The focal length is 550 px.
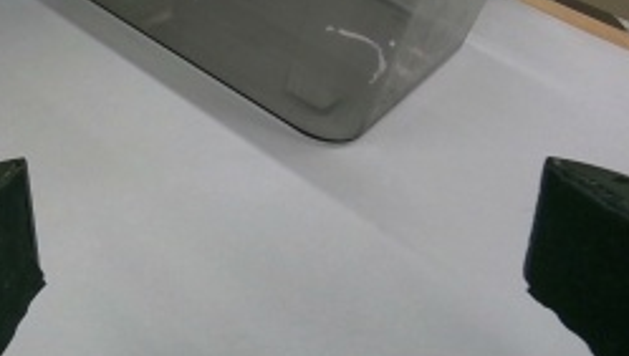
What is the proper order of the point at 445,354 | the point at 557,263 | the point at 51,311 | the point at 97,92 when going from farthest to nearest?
the point at 97,92, the point at 445,354, the point at 51,311, the point at 557,263

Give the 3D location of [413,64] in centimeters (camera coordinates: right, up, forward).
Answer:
(4.3, 5.1, 25.1)

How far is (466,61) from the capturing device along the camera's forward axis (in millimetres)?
329

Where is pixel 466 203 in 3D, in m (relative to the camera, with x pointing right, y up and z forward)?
(0.061, -0.010, 0.237)

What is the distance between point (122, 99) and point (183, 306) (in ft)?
0.34

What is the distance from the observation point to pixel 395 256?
20.6 cm

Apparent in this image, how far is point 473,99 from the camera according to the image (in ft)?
0.98

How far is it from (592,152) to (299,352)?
19.8 centimetres

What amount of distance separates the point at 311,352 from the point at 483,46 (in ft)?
0.81

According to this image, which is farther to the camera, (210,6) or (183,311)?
(210,6)

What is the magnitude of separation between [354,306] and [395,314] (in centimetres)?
1.4

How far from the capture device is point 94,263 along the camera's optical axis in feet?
0.55

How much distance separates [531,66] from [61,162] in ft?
0.91

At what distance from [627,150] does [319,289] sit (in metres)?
0.20

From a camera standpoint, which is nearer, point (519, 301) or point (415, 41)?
point (519, 301)

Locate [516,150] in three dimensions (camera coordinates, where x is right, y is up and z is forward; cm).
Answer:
(9.4, 1.4, 27.6)

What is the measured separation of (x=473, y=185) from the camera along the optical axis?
24.8cm

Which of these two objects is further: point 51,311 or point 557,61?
point 557,61

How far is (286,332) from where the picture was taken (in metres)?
0.17

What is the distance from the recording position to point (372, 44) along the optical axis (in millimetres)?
210

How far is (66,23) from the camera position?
254 millimetres

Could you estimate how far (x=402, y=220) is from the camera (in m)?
0.22

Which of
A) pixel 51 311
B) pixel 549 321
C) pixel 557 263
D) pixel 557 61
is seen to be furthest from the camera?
pixel 557 61
